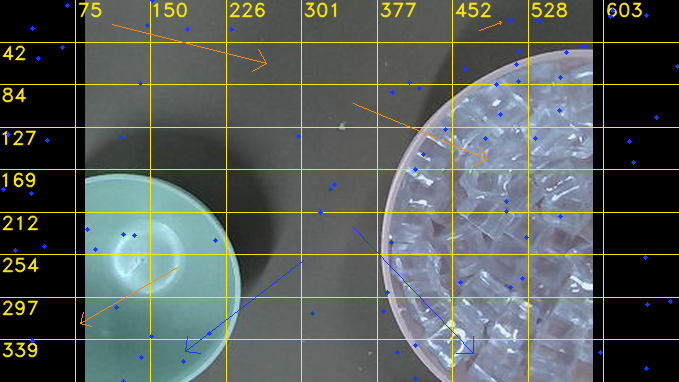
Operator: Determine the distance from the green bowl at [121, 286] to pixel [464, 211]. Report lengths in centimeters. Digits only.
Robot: 22.1
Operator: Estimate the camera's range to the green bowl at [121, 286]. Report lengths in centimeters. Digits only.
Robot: 40.9
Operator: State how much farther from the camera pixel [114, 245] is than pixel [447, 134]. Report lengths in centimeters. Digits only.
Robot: 6.9
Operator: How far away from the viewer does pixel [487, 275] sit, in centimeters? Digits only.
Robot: 38.5
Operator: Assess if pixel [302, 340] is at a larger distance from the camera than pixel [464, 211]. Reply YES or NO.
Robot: YES
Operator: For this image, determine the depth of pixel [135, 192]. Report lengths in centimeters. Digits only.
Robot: 38.3
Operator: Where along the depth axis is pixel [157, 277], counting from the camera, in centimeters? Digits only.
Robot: 41.1
